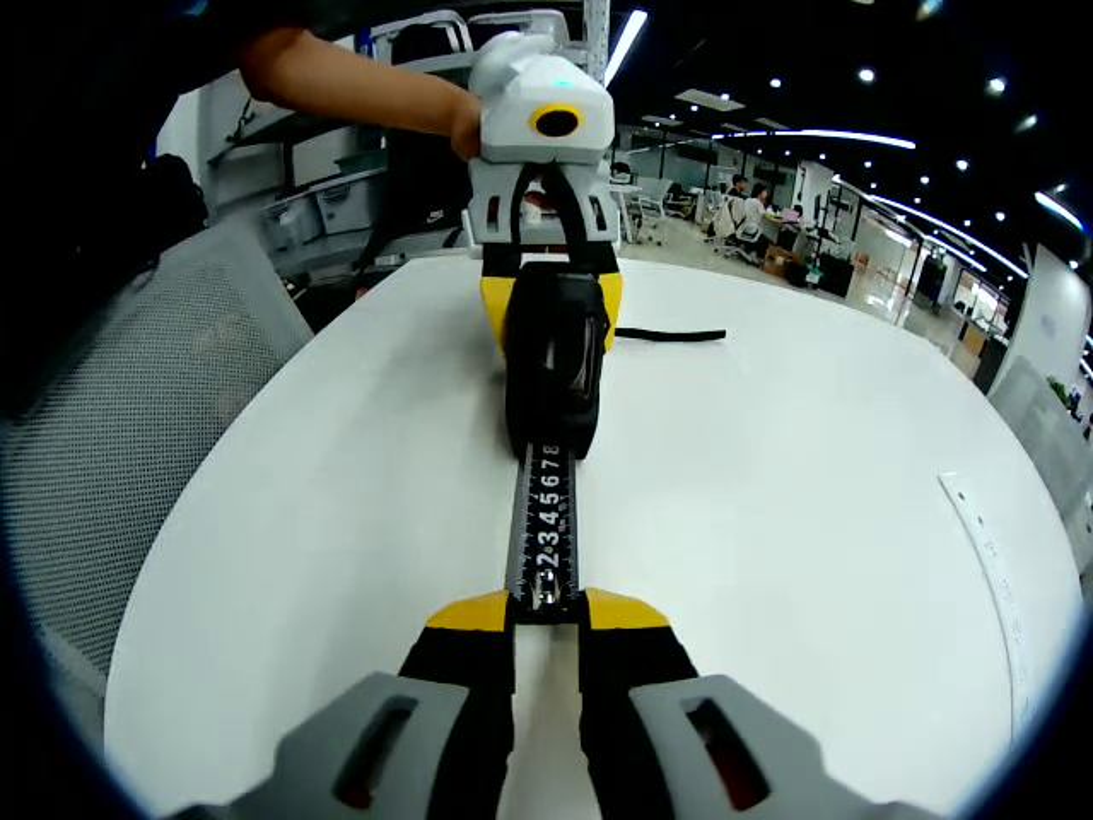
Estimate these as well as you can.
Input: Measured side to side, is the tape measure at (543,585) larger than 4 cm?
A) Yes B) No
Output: B) No
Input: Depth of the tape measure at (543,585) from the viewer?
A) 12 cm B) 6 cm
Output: A) 12 cm
